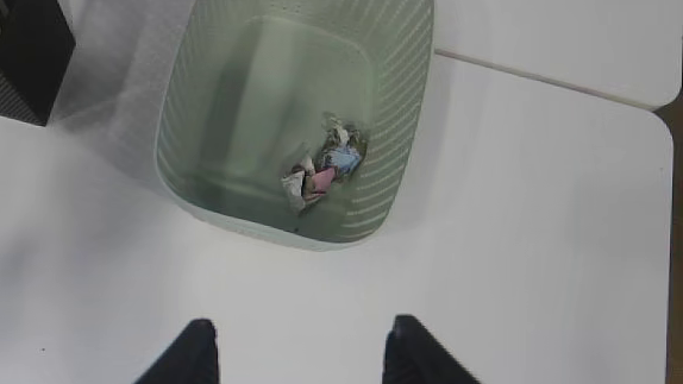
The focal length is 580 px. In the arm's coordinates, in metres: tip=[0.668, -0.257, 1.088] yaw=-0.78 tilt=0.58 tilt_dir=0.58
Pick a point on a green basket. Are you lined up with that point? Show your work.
Green basket: at (300, 35)
Where the gripper would land: (235, 303)
Offset right in the picture ≈ 0.052 m
Offset up in the picture ≈ 0.213 m
Picture right, in the arm's axes = (cos(yaw), sin(yaw)) = (cos(-0.78), sin(-0.78)) = (0.711, -0.703)
Picture up, in the arm's axes = (-sin(yaw), cos(yaw)) = (0.703, 0.711)
Move = offset right * picture right + offset up * picture up = 0.052 * (0.711, -0.703) + 0.213 * (0.703, 0.711) = (0.187, 0.115) m
Goal = tip + move = (0.668, -0.257) + (0.187, 0.115) = (0.855, -0.142) m
Distance to move = sqrt(0.187^2 + 0.115^2) = 0.220 m
Lined up (within 0.02 m)? 0.220 >= 0.02, so no
